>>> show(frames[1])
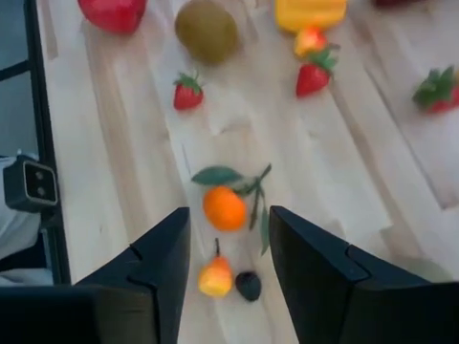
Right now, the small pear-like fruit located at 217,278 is 17.9 cm from the gripper tips.
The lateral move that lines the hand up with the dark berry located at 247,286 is 2.4 cm to the right.
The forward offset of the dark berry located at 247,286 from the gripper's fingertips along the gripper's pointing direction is 12.3 cm.
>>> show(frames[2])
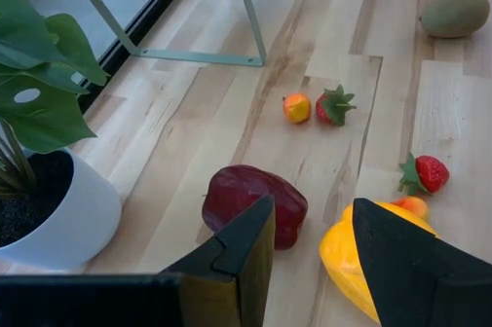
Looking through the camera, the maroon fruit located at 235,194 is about 24.0 cm away.
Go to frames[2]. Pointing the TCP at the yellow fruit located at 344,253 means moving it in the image down.
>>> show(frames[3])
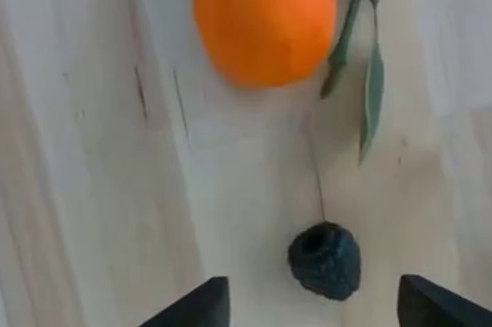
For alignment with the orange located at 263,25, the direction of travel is left.
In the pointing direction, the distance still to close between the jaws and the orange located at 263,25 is 3.3 cm.
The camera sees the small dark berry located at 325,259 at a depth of 14.1 cm.
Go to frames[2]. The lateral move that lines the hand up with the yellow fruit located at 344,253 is 2.8 cm to the right.
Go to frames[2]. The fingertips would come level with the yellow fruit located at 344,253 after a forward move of 7.3 cm.
